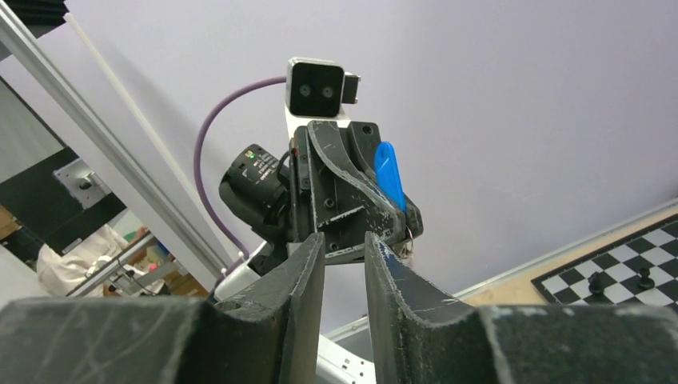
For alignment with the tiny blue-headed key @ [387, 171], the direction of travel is right.
